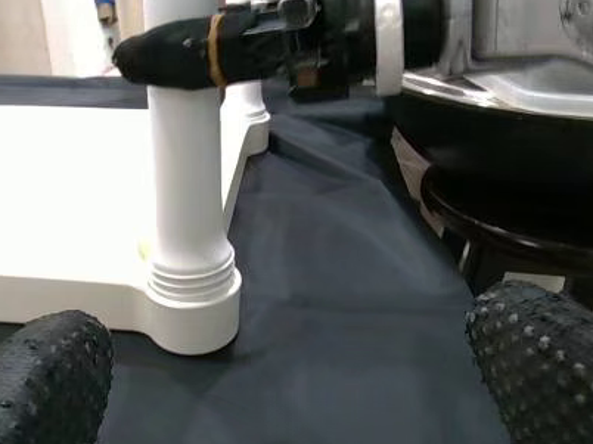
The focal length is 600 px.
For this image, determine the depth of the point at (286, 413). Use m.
approx. 0.315 m
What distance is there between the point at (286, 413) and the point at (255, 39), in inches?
approx. 7.5 in
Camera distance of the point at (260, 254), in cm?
approx. 48.5 cm
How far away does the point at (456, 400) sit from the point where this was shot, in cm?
approx. 33.6 cm
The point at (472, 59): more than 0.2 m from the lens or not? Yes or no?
yes
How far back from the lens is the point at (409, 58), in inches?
approx. 10.6 in
